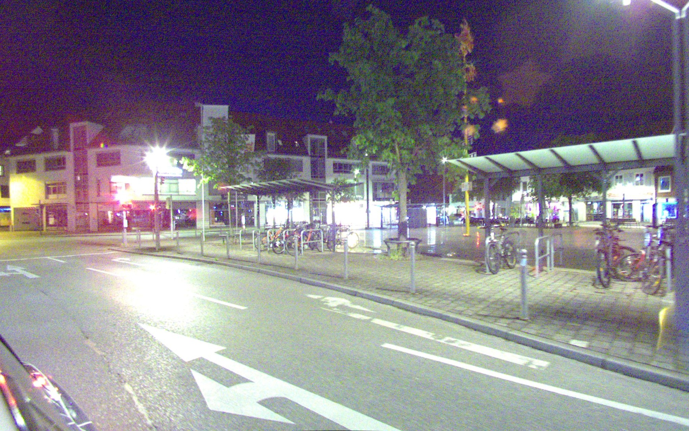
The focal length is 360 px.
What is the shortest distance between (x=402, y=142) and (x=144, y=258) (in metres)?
11.7

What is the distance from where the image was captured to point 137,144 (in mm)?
43063

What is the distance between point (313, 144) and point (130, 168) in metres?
27.1

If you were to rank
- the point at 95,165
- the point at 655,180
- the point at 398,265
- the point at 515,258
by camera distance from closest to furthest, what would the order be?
the point at 515,258, the point at 398,265, the point at 655,180, the point at 95,165

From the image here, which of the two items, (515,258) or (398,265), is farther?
(398,265)

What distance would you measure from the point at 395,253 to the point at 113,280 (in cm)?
816

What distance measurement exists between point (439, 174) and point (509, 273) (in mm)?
4524

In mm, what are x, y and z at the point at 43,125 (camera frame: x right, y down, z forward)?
(-50598, -14827, 61226)

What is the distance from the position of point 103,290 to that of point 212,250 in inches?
320

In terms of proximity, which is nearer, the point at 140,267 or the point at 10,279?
the point at 10,279

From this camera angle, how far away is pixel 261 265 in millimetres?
10506

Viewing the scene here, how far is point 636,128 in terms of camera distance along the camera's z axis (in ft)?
145

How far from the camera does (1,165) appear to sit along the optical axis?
5415 centimetres

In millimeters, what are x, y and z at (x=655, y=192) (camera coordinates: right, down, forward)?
(34502, -2348, 39107)

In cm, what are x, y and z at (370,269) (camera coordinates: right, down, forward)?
(77, 134, 889)

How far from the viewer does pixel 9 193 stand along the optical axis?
181 feet

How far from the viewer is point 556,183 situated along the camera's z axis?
33457 mm

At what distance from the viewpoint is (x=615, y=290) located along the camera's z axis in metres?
6.09

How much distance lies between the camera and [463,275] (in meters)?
7.75

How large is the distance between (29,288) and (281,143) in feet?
155

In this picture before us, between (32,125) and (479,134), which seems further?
(32,125)

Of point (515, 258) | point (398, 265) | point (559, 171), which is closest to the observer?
point (559, 171)

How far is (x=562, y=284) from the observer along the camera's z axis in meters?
6.60
